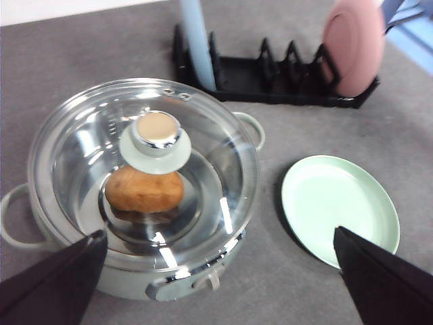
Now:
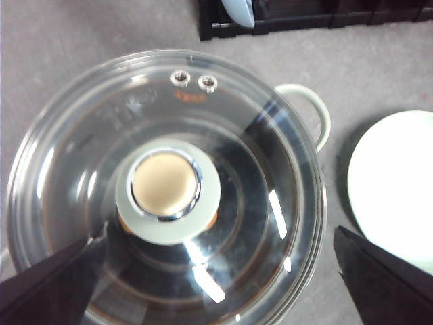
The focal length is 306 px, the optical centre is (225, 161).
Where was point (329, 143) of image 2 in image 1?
[268, 174]
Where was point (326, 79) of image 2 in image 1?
[266, 133]
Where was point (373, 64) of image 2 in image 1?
[298, 128]
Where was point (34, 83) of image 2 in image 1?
[40, 110]
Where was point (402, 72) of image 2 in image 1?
[318, 135]
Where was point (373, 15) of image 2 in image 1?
[296, 98]
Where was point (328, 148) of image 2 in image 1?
[268, 177]
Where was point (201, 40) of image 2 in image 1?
hidden
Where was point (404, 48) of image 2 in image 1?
[319, 121]
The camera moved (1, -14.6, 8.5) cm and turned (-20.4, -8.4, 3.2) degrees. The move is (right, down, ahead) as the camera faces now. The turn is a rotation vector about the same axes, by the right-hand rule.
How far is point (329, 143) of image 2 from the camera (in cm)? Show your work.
Match in image 1: (268, 174)
Lens distortion: small
With the camera's turn undone = (268, 174) rotated by (20.4, 8.4, -3.2) degrees = (317, 56)
Disparity in y = 56 - 143 = -87 px
Pixels from centre = 56 - 161 = -105 px
Depth = (focal length * move down - pixels from centre * move ahead) / disparity = (306 * (-14.6) - (-105) * 8.5) / (-87) = (-4467.6 - (-892.5)) / (-87) = -3575.1 / (-87) = 41.1 cm
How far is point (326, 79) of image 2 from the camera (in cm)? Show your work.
Match in image 1: (266, 133)
Lens distortion: small
With the camera's turn undone = (266, 133) rotated by (20.4, 8.4, -3.2) degrees = (315, 7)
Disparity in y = 7 - 79 = -72 px
Pixels from centre = 7 - 161 = -154 px
Depth = (focal length * move down - pixels from centre * move ahead) / disparity = (306 * (-14.6) - (-154) * 8.5) / (-72) = (-4467.6 - (-1309)) / (-72) = -3158.6 / (-72) = 43.9 cm
